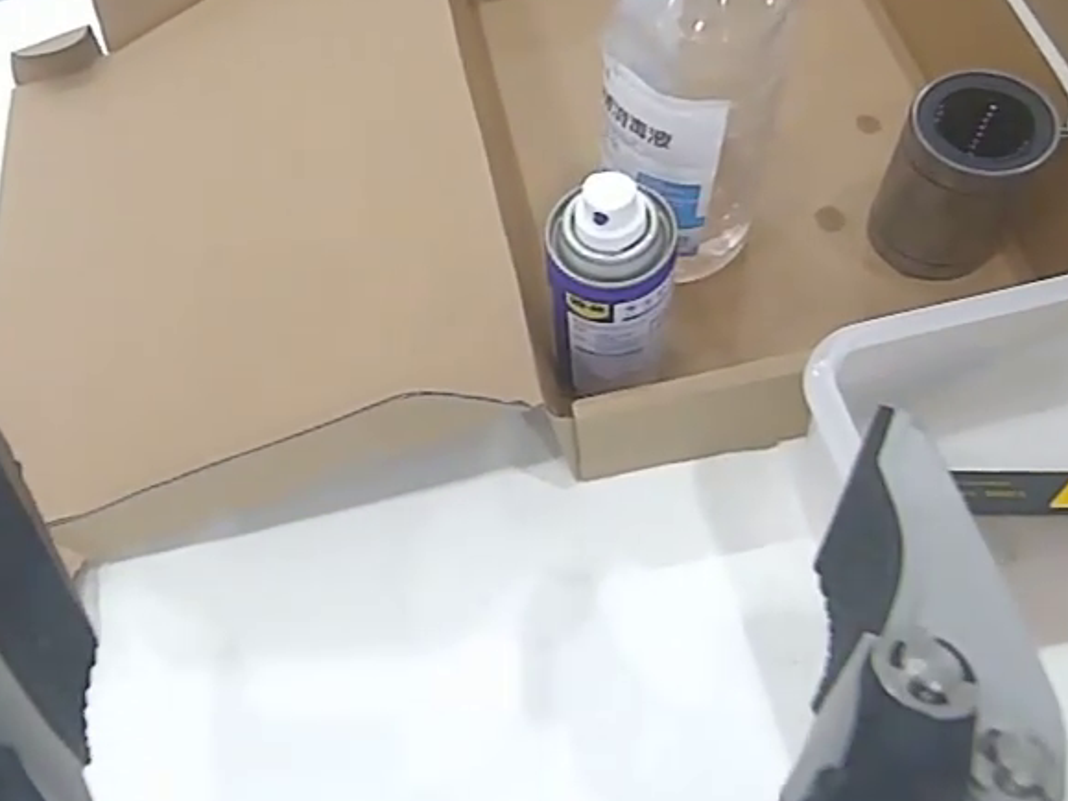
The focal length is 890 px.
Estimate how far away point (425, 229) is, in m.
0.353
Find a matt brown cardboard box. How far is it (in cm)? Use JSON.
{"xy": [296, 242], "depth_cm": 38.2}
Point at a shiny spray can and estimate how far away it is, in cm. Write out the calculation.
Position in the image: (613, 285)
Edge pixels: (552, 286), (673, 276)
Size in pixels = √((673 - 552)² + (286 - 276)²) = 121 px
Physical size ≈ 4.0 cm
Distance = focal length · physical size / size in pixels = 890 · 4.0 / 121 = 29.4 cm
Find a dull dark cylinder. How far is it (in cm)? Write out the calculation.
Position in the image: (958, 176)
Edge pixels: (920, 280), (1007, 74)
Size in pixels = √((1007 - 920)² + (280 - 74)²) = 224 px
Physical size ≈ 8.4 cm
Distance = focal length · physical size / size in pixels = 890 · 8.4 / 224 = 33.4 cm
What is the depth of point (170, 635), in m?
0.359
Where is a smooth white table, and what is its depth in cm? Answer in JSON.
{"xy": [369, 685], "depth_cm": 33.6}
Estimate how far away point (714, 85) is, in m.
0.281
